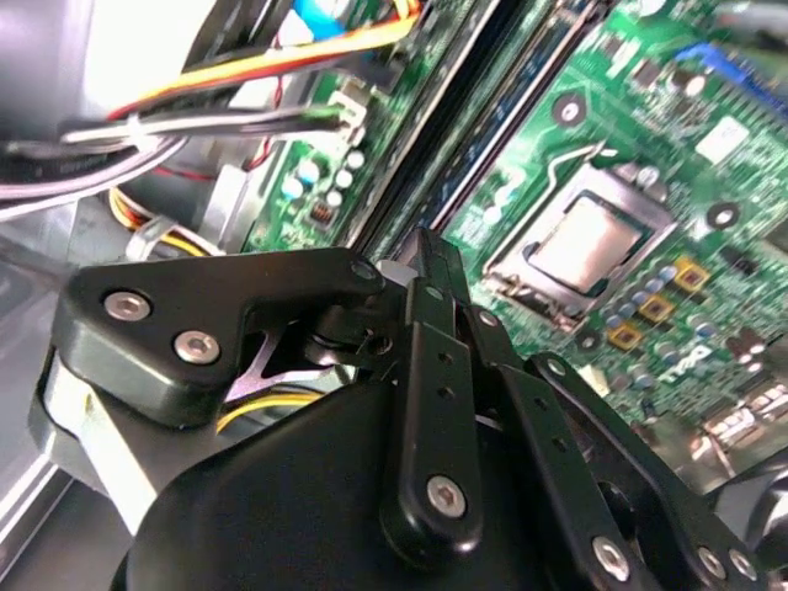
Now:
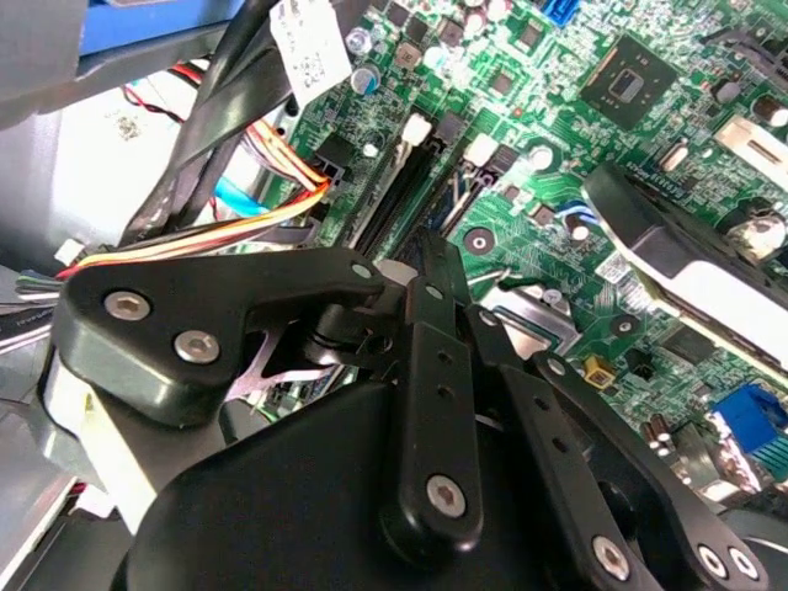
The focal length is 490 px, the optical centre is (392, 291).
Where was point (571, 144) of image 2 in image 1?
out of view
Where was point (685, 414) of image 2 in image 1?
[778, 326]
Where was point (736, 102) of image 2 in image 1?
out of view
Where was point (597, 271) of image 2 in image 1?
[700, 147]
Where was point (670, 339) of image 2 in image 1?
[773, 231]
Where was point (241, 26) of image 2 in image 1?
out of view
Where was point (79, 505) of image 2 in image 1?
hidden
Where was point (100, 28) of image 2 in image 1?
out of view
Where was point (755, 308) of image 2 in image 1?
out of view
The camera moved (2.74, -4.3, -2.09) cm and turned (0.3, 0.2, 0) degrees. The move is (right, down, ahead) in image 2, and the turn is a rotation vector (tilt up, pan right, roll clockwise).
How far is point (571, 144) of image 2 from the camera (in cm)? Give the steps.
Same point in image 1: out of view, so can't triangulate
Depth by eye ~ 16.7 cm
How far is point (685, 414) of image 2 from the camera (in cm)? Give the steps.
Same point in image 1: (778, 326)
Lens distortion: small
Without the rotation = (778, 326) rotated by (-0.3, -0.2, 0) degrees = (775, 328)
Disparity in x = 775 - 685 = 90 px
Pixels from centre = 775 - 392 = 383 px
Depth = (focal length * move right - pixels from centre * move ahead) / disparity = (490 * 2.74 - 383 * (-2.09)) / 90 = (1342.6 - (-800.47)) / 90 = 2143.07 / 90 = 23.8 cm
